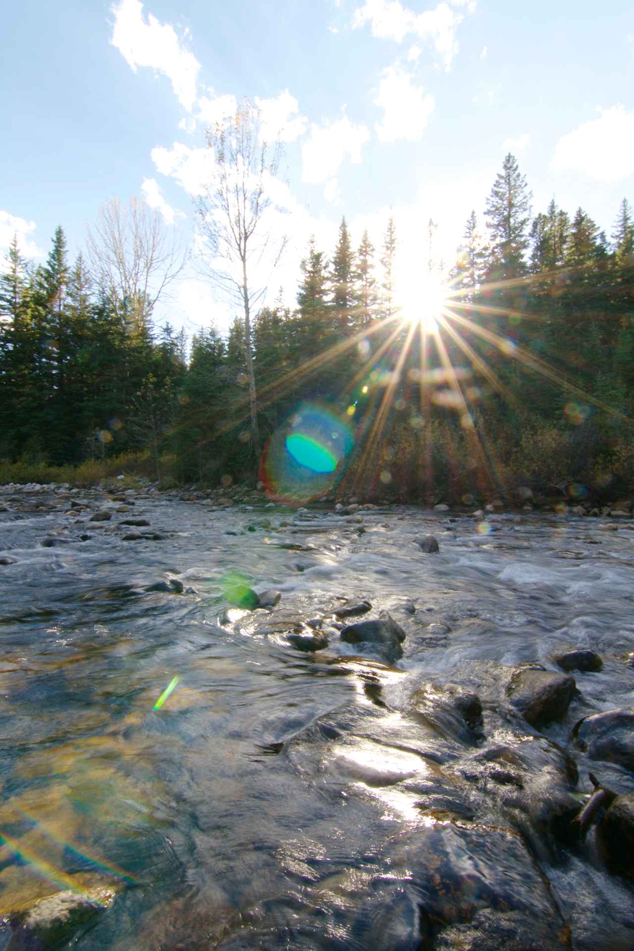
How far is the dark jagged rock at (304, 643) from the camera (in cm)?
320.9
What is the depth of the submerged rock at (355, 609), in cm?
388.9
